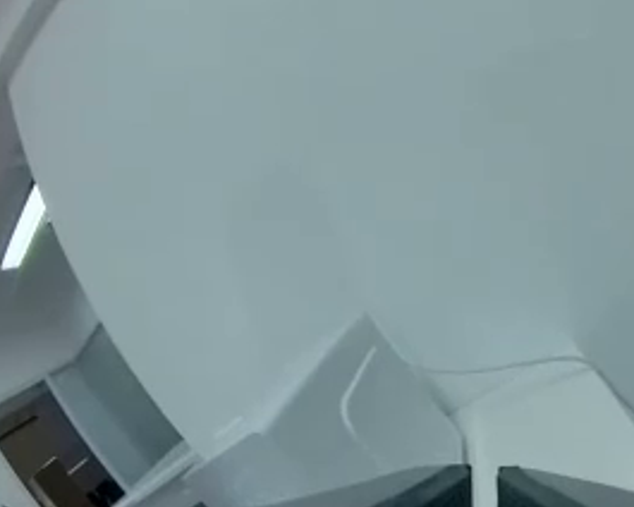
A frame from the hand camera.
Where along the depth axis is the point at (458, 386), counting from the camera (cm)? The point at (458, 386) sits about 57.7 cm away.
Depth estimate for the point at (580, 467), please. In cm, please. 26.5 cm.
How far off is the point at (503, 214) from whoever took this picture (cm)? Estimated at 51.6 cm.
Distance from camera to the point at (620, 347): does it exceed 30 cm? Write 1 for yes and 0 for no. 1
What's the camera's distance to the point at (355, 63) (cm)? 58.9 cm from the camera.
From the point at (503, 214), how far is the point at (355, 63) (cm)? Around 34.8 cm, point to point.
